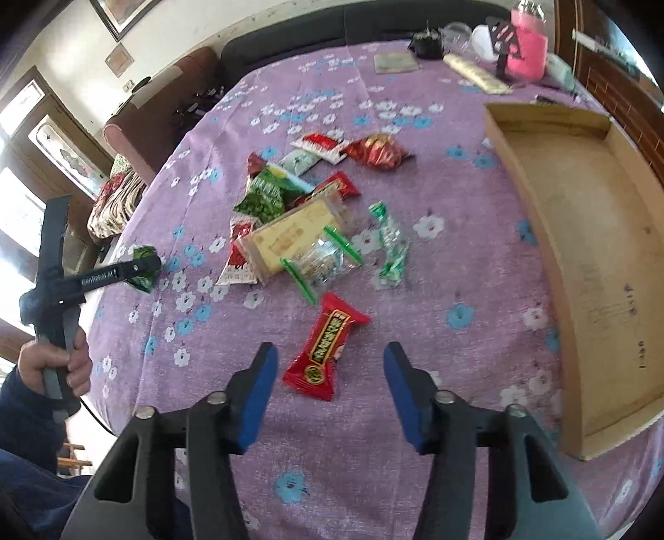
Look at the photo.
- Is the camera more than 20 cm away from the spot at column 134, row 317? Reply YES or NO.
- YES
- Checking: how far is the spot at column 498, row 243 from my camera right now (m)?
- 0.165 m
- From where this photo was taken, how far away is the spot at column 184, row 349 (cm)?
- 20.2 cm
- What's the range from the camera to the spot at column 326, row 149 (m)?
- 0.250 m
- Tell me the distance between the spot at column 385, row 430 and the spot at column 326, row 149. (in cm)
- 26.3 cm
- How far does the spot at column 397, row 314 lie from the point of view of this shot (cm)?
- 16.8 cm
